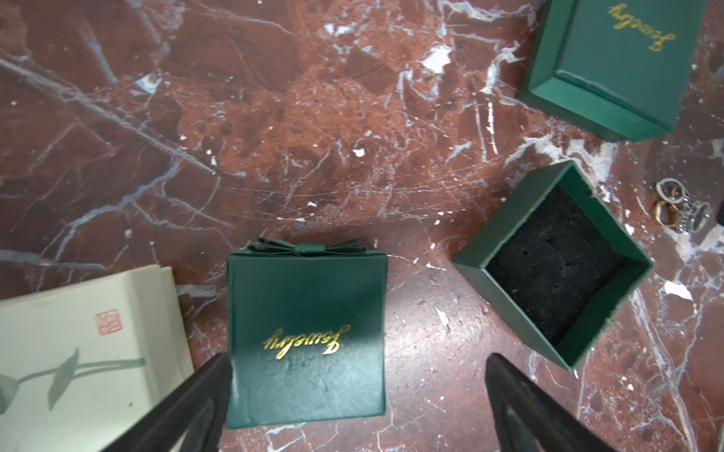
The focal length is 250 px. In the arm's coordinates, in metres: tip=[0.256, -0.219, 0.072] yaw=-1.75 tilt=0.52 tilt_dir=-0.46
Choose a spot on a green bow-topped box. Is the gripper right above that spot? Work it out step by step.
Green bow-topped box: pixel (305, 292)
Going straight down, the gripper lands at: (347, 328)
Gap right in the picture ≈ -0.023 m
Gap up in the picture ≈ 0.018 m
Picture right, in the arm's axes = (cos(yaw), sin(yaw)) = (cos(-1.75), sin(-1.75)) = (-0.178, -0.984)
Picture up, in the arm's axes = (-sin(yaw), cos(yaw)) = (0.984, -0.178)
Move = gap right · picture right + gap up · picture up = -0.023 · (-0.178, -0.984) + 0.018 · (0.984, -0.178) = (0.022, 0.019) m
New position = tip + move = (0.256, -0.219) + (0.022, 0.019) = (0.278, -0.200) m
Length of the move = √(0.022² + 0.019²) = 0.029 m
Lined up (within 0.02 m)? 0.029 ≥ 0.02, so no
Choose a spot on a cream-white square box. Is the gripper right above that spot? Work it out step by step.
Cream-white square box: pixel (94, 345)
Going straight down, the gripper lands at: (347, 328)
Gap right in the picture ≈ -0.108 m
Gap up in the picture ≈ 0.004 m
Picture right, in the arm's axes = (cos(yaw), sin(yaw)) = (cos(-1.75), sin(-1.75)) = (-0.178, -0.984)
Picture up, in the arm's axes = (-sin(yaw), cos(yaw)) = (0.984, -0.178)
Move = gap right · picture right + gap up · picture up = -0.108 · (-0.178, -0.984) + 0.004 · (0.984, -0.178) = (0.023, 0.106) m
New position = tip + move = (0.256, -0.219) + (0.023, 0.106) = (0.279, -0.113) m
Length of the move = √(0.023² + 0.106²) = 0.108 m
Lined up (within 0.02 m)? 0.108 ≥ 0.02, so no
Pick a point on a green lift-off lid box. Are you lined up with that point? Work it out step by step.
Green lift-off lid box: pixel (551, 262)
Going straight down, the gripper lands at: (347, 328)
Gap right in the picture ≈ 0.128 m
Gap up in the picture ≈ 0.030 m
Picture right, in the arm's axes = (cos(yaw), sin(yaw)) = (cos(-1.75), sin(-1.75)) = (-0.178, -0.984)
Picture up, in the arm's axes = (-sin(yaw), cos(yaw)) = (0.984, -0.178)
Move = gap right · picture right + gap up · picture up = 0.128 · (-0.178, -0.984) + 0.030 · (0.984, -0.178) = (0.007, -0.131) m
New position = tip + move = (0.256, -0.219) + (0.007, -0.131) = (0.263, -0.350) m
Length of the move = √(0.007² + (-0.131)²) = 0.131 m
Lined up (within 0.02 m)? 0.131 ≥ 0.02, so no
